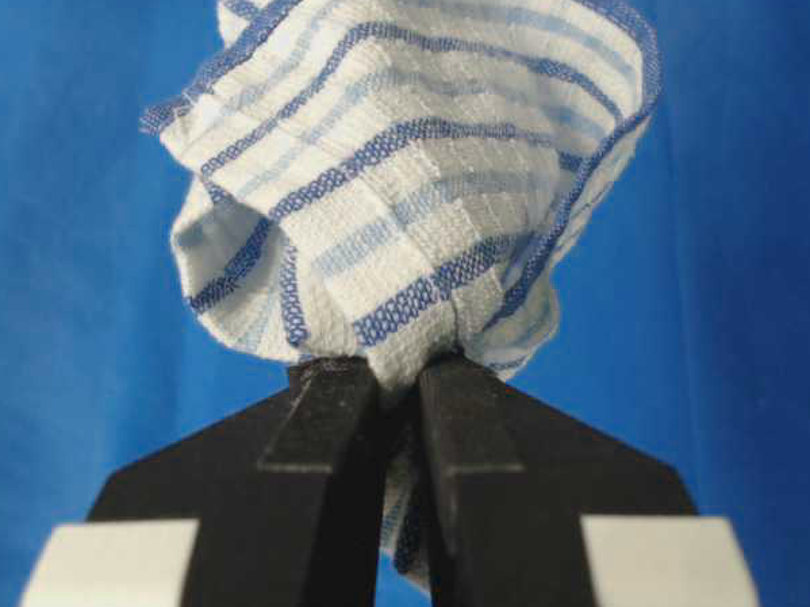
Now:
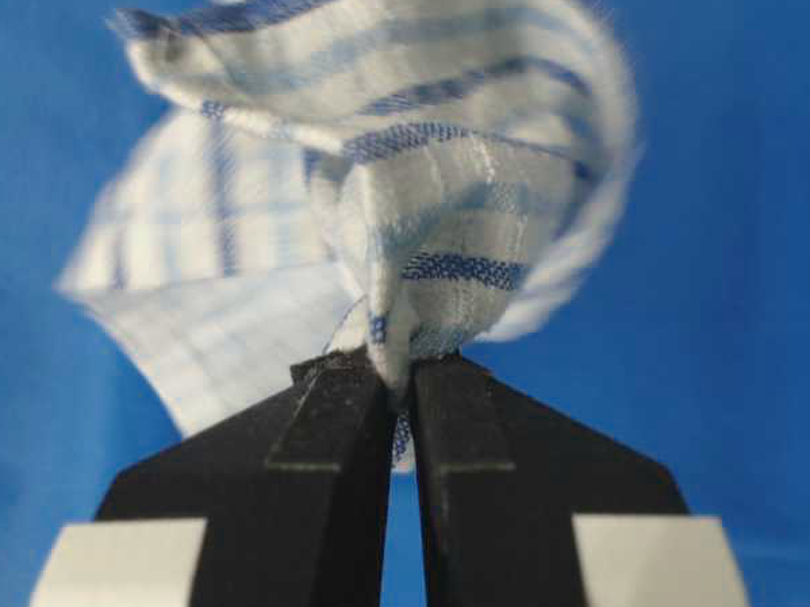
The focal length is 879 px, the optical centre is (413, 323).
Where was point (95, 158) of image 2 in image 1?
[101, 323]
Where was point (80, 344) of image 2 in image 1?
[88, 454]
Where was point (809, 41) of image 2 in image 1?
[594, 225]
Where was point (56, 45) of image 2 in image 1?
[76, 248]
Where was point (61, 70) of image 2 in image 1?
[79, 265]
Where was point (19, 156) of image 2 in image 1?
[47, 323]
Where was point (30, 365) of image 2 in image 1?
[50, 471]
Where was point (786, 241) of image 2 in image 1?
[592, 359]
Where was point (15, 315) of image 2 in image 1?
[40, 436]
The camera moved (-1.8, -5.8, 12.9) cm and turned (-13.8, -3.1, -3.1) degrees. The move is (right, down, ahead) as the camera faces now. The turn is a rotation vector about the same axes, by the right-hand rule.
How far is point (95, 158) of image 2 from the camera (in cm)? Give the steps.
In image 1: (101, 323)
Lens distortion: small
Corrected for the turn = (101, 323) rotated by (13.8, 3.1, 3.1) degrees = (151, 93)
Shift in y = 93 - 158 = -65 px
Pixels from centre = 93 - 323 = -230 px
Depth = (focal length * move down - pixels from centre * move ahead) / shift = (879 * (-5.8) - (-230) * 12.9) / (-65) = (-5098.2 - (-2967)) / (-65) = -2131.2 / (-65) = 32.8 cm
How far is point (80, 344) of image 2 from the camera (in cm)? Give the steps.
In image 1: (88, 454)
Lens distortion: small
Corrected for the turn = (88, 454) rotated by (13.8, 3.1, 3.1) degrees = (142, 225)
Shift in y = 225 - 344 = -119 px
Pixels from centre = 225 - 323 = -98 px
Depth = (focal length * move down - pixels from centre * move ahead) / shift = (879 * (-5.8) - (-98) * 12.9) / (-119) = (-5098.2 - (-1264.2)) / (-119) = -3834 / (-119) = 32.2 cm
